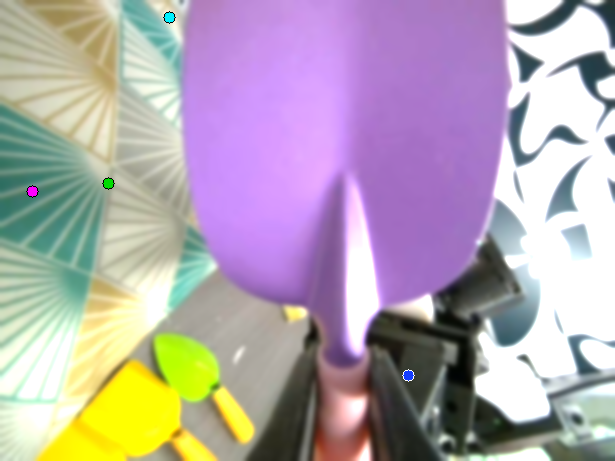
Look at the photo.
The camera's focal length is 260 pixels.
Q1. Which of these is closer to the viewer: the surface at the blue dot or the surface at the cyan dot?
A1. surface at the blue dot

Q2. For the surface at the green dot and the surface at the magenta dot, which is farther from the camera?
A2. surface at the green dot

